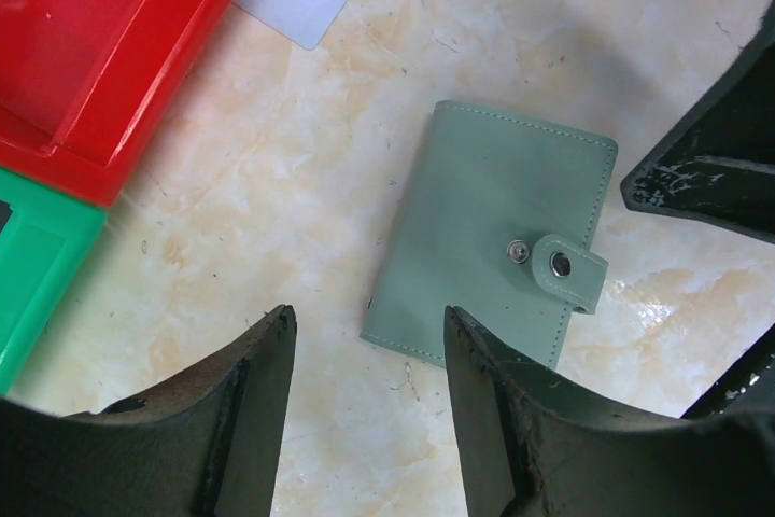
(1) remaining fingertip advance to the card holder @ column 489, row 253?
Solution: 0.038 metres
(2) How much do the fingers need to go left or right to get in line with the card holder?
Solution: right: 0.047 metres
